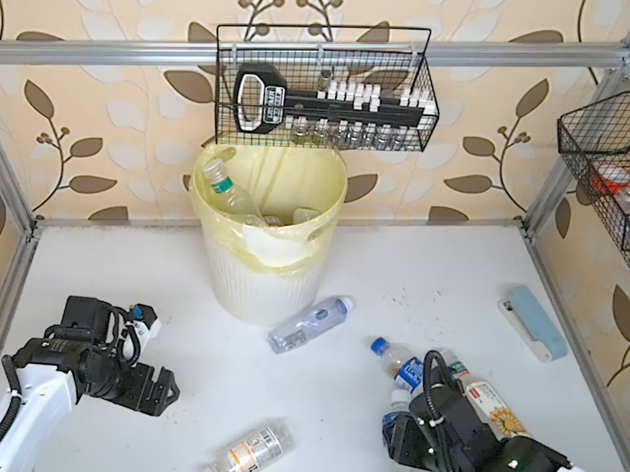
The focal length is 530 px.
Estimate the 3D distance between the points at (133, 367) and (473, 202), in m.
0.866
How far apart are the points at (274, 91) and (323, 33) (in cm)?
18.3
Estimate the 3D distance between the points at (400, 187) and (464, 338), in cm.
36.2
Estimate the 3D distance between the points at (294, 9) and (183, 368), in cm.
69.1
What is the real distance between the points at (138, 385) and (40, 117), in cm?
61.6
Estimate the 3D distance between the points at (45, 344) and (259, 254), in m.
0.375
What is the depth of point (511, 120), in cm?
105.1
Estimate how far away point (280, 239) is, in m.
0.817
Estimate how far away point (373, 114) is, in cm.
83.0
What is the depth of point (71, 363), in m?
0.584
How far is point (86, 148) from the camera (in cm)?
110.7
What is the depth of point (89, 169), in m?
1.137
